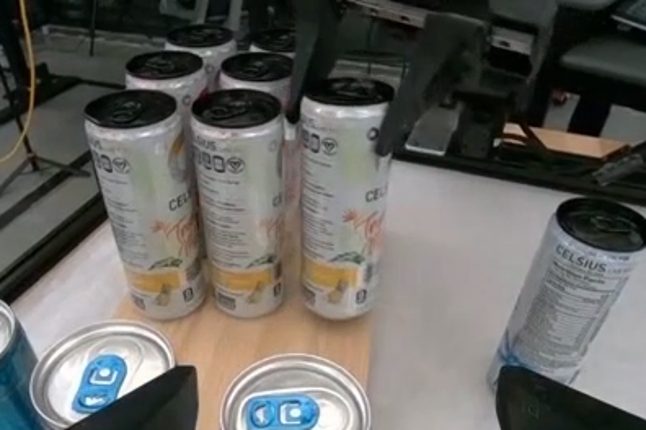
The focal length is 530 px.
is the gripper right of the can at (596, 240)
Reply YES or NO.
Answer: NO
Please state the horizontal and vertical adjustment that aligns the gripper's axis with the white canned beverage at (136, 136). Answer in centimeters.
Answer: It's 9.9 cm left and 3.9 cm up.
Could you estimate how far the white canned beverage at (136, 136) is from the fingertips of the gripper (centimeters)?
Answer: Close to 23.4 cm.
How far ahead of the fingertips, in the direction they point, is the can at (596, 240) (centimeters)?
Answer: 19.1 cm in the pointing direction.
